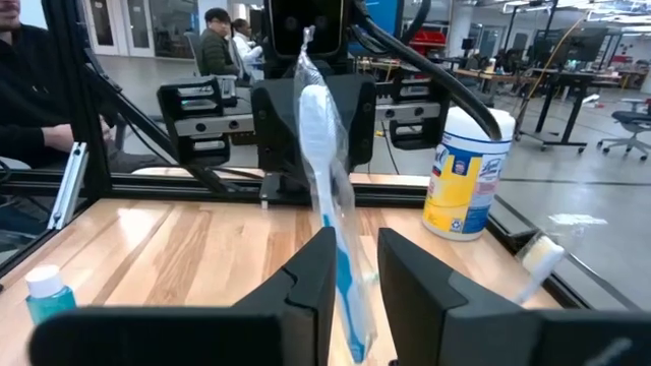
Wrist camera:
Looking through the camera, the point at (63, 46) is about 511 mm away.
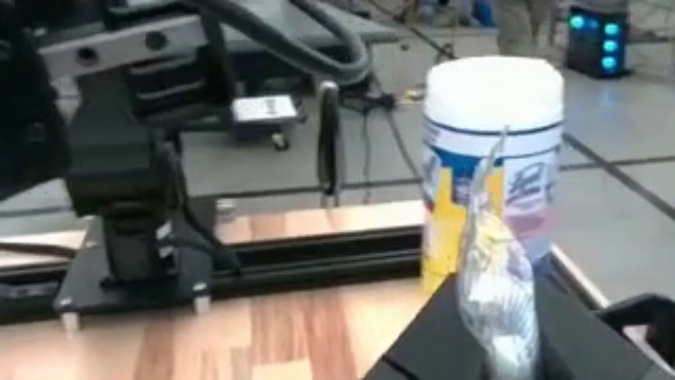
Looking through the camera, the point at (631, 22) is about 5188 mm away.
